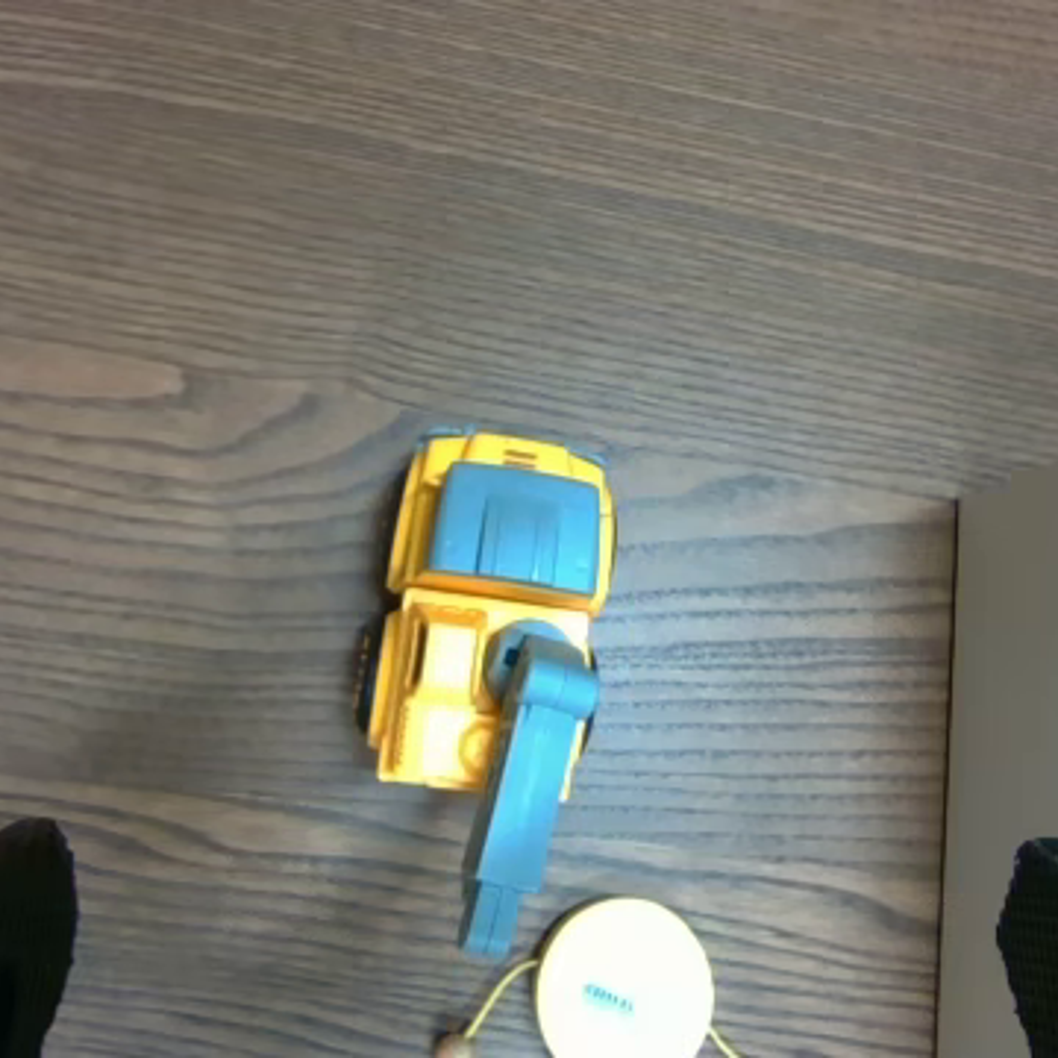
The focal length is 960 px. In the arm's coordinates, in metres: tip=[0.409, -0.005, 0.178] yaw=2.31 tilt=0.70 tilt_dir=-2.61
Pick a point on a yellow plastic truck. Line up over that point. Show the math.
Yellow plastic truck: at (483, 633)
Going straight down, the gripper lands at: (442, 797)
Offset right in the picture ≈ 0.007 m
Offset up in the picture ≈ 0.038 m
Picture right, in the arm's axes = (cos(yaw), sin(yaw)) = (cos(2.31), sin(2.31)) = (-0.674, 0.739)
Picture up, in the arm's axes = (-sin(yaw), cos(yaw)) = (-0.739, -0.674)
Move = offset right × picture right + offset up × picture up = 0.007 × (-0.674, 0.739) + 0.038 × (-0.739, -0.674) = (-0.033, -0.020) m
Goal = tip + move = (0.409, -0.005) + (-0.033, -0.020) = (0.376, -0.025) m
Distance to move = √((-0.033)² + (-0.020)²) = 0.039 m
Lined up before the move (within 0.02 m)? 0.039 ≥ 0.02, so no
